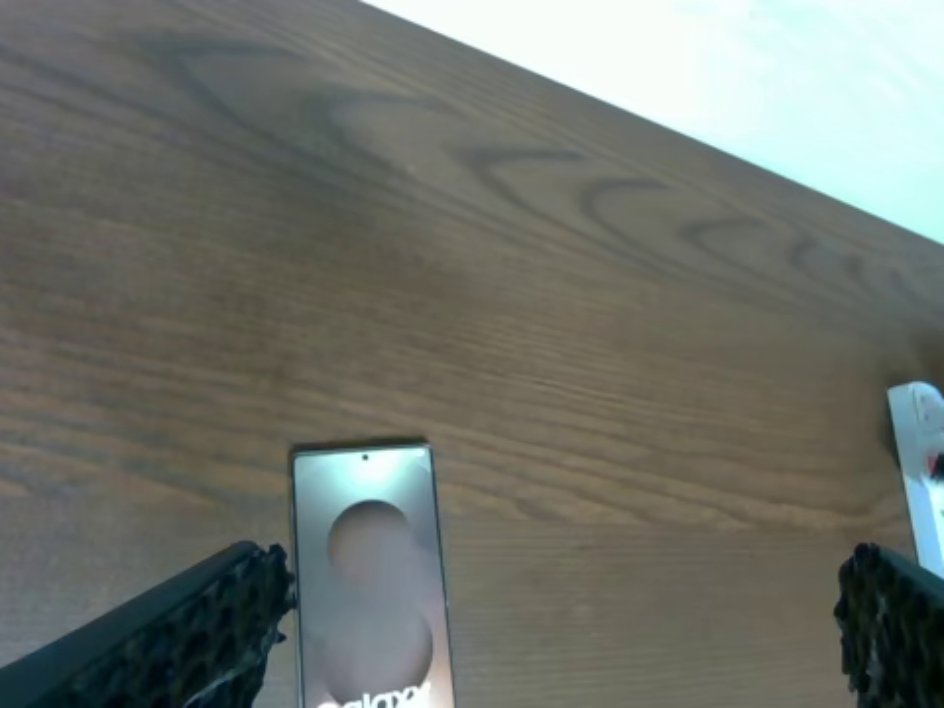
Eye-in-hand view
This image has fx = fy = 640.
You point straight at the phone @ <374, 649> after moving 0.10 metres to the left and 0.21 metres down.
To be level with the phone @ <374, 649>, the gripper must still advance 0.16 metres.
